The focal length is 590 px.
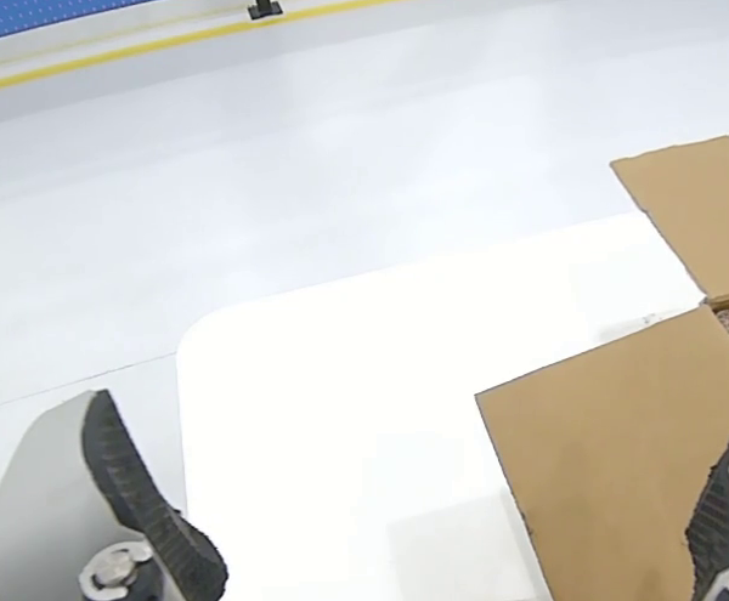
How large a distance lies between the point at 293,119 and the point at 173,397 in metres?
1.123

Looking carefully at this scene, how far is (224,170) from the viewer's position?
189.9 cm

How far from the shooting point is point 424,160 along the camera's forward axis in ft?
5.980

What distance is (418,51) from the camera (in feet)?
7.605

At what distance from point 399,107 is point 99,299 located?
112.1cm

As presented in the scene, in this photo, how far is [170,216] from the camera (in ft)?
5.779

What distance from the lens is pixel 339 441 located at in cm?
42.4

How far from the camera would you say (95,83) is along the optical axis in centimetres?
241.6

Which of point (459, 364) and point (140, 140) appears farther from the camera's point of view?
point (140, 140)

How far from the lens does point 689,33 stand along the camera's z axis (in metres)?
2.233

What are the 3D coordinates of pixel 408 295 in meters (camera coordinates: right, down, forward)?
(0.039, -0.004, 0.523)

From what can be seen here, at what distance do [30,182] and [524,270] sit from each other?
1887mm

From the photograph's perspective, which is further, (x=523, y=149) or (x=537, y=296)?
(x=523, y=149)

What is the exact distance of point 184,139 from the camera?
2.052 metres

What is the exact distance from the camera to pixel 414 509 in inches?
14.80

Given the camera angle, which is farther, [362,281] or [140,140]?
[140,140]

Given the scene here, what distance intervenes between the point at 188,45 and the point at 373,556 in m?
2.575

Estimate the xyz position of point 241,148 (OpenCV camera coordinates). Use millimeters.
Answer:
(-380, -465, 1977)

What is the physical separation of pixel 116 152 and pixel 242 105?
1.453 ft

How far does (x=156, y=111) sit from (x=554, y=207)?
1.414 m

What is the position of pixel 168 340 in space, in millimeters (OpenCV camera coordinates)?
(-456, 96, 1413)
